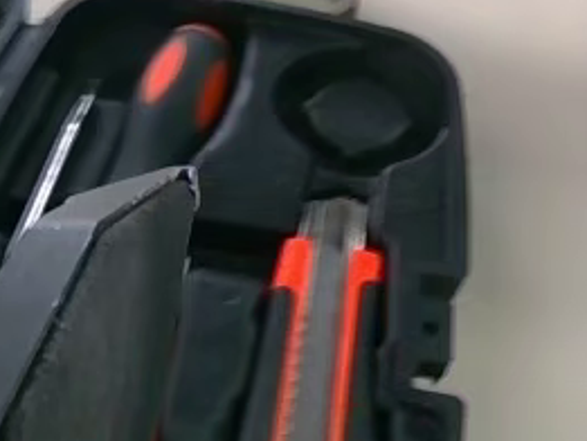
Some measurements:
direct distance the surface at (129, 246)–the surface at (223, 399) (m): 0.14
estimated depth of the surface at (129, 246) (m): 0.09
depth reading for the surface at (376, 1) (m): 0.36
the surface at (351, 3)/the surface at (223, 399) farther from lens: surface at (351, 3)
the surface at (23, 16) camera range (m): 0.30
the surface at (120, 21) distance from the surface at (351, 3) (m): 0.09
